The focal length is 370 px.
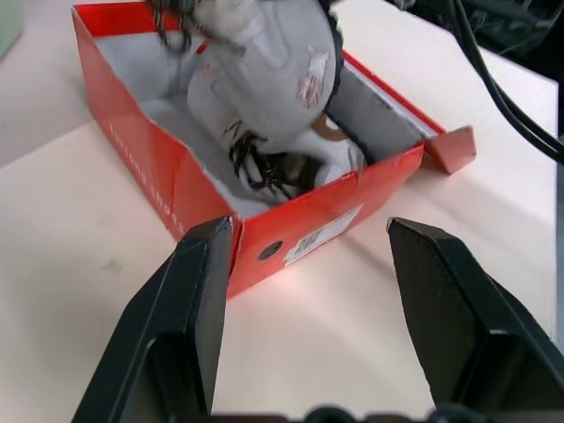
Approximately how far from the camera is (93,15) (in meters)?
0.244

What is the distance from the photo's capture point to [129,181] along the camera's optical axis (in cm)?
25.8

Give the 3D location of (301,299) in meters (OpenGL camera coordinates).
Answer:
(0.012, -0.055, -0.235)

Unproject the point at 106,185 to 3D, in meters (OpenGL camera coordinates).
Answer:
(-0.120, 0.018, -0.253)

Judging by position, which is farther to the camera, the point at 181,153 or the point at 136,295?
the point at 181,153

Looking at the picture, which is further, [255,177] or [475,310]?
[255,177]

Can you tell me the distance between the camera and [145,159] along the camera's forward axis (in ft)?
0.740

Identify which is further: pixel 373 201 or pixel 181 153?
pixel 373 201

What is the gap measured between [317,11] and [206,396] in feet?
0.592

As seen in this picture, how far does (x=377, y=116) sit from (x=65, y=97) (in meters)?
0.246

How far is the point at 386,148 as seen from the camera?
271 millimetres

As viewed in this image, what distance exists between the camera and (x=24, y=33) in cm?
33.4

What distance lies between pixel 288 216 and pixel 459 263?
11.5 cm

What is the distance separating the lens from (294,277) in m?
0.244

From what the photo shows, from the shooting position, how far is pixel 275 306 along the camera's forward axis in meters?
0.227

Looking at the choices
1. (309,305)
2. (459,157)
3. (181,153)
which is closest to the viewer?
(181,153)

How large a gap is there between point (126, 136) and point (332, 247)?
0.520 ft

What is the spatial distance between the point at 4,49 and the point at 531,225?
48.8cm

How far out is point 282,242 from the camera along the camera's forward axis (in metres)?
0.204

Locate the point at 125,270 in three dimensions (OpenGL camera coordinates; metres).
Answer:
(-0.092, -0.035, -0.218)

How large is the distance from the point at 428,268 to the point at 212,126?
0.221 metres

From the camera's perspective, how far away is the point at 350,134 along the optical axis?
292mm

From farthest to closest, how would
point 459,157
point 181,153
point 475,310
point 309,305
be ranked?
point 459,157
point 309,305
point 181,153
point 475,310
